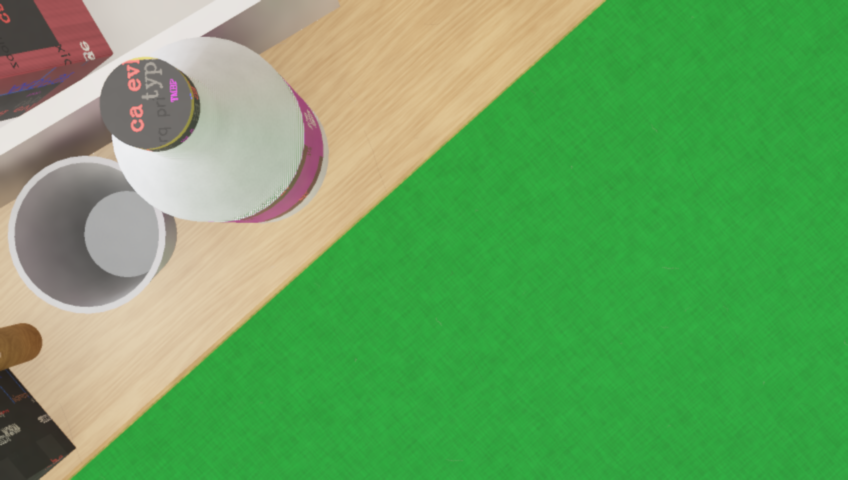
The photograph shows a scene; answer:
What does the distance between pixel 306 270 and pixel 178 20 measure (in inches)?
37.24

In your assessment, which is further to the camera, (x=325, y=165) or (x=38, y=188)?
(x=325, y=165)

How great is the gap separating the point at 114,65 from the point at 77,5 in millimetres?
100

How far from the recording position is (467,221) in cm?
166.0

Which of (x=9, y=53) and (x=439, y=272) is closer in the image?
(x=9, y=53)

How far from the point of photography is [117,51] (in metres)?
0.728

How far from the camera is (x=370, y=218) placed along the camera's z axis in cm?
166.0

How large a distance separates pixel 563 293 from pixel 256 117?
1.175 meters

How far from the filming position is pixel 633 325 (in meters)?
1.661

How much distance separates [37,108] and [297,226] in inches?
6.71

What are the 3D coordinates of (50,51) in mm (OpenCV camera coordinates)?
(-186, -94, 660)

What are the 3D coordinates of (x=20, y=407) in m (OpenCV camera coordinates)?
(-0.214, 0.089, 0.703)

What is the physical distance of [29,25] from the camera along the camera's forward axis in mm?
656

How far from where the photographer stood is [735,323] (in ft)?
5.450

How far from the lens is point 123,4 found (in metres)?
0.728

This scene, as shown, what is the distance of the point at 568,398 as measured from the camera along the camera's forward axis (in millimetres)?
1662

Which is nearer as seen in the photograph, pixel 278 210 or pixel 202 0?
pixel 278 210
